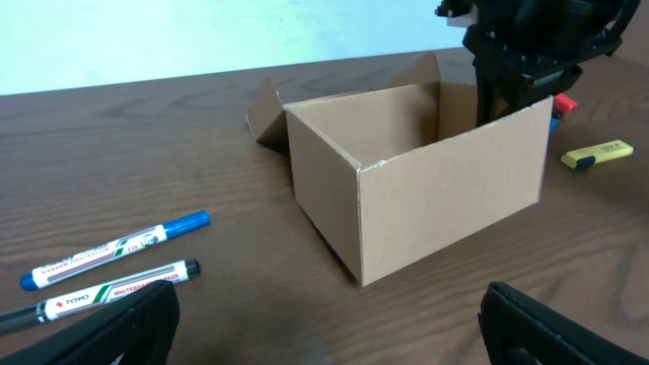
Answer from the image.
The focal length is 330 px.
Input: How far is the yellow highlighter at x=580, y=158 displaced sideways from the gripper fingers? (Unit: centimeters)
Output: I need to move sideways to line up with the yellow highlighter at x=580, y=158, and the move is 31.6 cm right.
Input: Still short of the yellow highlighter at x=580, y=158 after the jaws advance 20 cm straight ahead?
Output: yes
